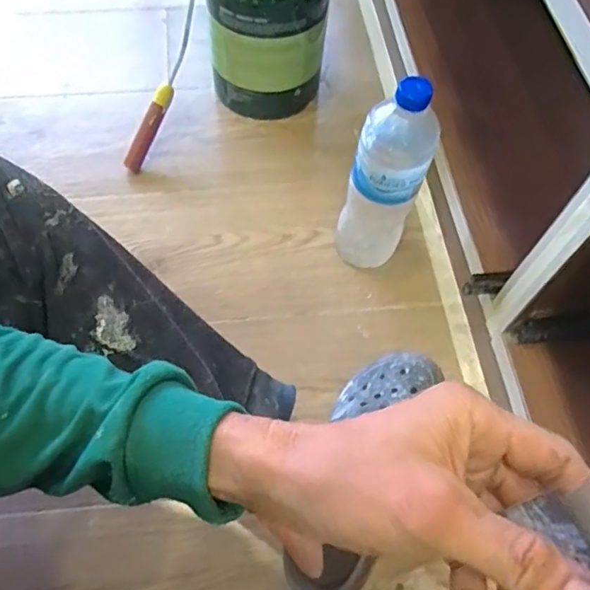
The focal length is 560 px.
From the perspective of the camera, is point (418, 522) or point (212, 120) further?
point (212, 120)

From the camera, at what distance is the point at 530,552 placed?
19.7cm

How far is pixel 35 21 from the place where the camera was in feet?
3.548

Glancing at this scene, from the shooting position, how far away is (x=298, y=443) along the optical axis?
23.7 cm

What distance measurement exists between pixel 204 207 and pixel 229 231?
5.3 centimetres

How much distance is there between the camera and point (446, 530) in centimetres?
19.9

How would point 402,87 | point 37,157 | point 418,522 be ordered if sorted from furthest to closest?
point 37,157
point 402,87
point 418,522

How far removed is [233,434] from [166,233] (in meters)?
0.525

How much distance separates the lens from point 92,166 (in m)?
0.784

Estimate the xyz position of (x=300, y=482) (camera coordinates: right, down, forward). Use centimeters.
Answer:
(0.2, 7.5, 22.4)

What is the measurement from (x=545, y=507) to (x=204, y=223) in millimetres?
598

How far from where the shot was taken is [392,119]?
555mm

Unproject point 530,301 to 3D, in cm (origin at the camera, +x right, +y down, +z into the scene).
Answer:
(22.4, 0.6, 55.0)

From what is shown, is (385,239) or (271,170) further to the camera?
(271,170)

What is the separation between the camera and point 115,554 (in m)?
0.550

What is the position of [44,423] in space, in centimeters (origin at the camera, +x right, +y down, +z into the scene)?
(-13.2, 6.7, 28.8)

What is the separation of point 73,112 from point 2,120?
0.350 feet

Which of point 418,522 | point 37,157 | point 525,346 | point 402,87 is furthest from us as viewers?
point 37,157

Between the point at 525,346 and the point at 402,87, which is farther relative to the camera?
the point at 525,346

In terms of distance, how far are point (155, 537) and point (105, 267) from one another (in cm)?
28.5

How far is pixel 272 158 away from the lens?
0.811 metres

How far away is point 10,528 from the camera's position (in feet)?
1.818

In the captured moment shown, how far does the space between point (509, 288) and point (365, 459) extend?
41.3cm
